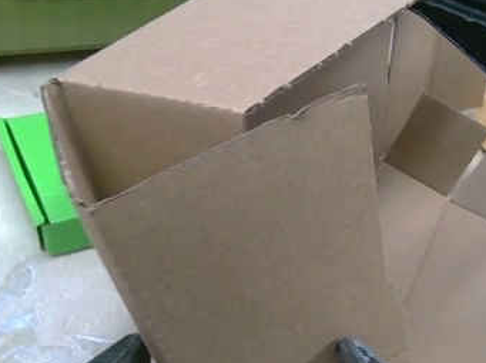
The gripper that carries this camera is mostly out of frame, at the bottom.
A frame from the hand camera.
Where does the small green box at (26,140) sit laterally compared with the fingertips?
129 mm left, approximately.
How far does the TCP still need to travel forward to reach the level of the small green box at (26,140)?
Estimated 176 mm.
